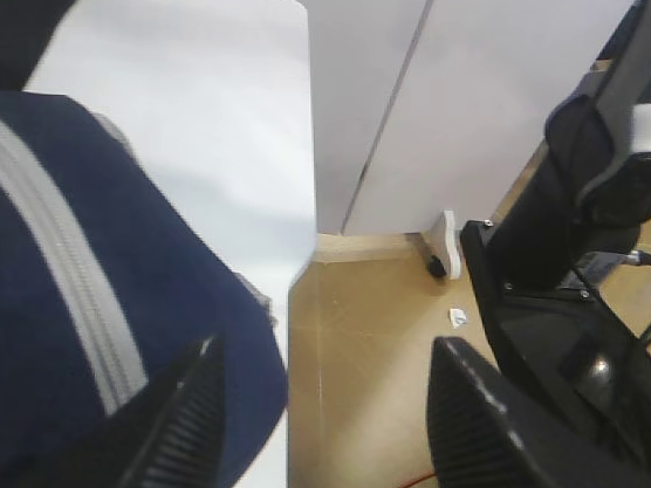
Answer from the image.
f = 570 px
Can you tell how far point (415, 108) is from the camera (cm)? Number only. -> 118
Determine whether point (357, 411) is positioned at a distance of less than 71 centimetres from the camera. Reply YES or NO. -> NO
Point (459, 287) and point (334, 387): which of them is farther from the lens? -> point (459, 287)
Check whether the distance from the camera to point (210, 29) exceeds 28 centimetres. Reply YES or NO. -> YES
